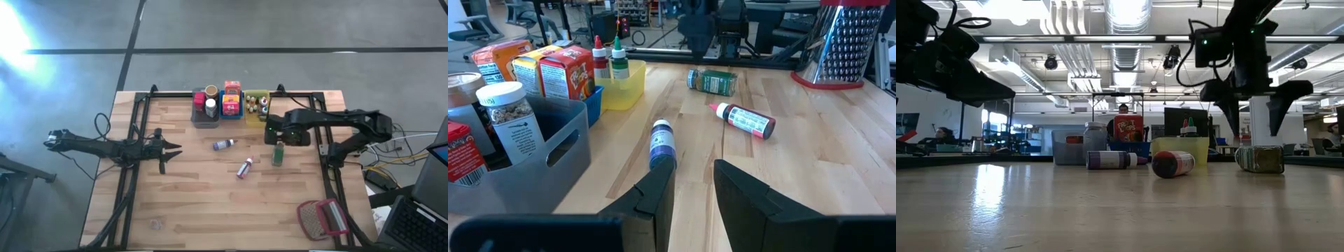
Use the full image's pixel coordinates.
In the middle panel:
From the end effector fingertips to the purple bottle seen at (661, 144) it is nineteen centimetres.
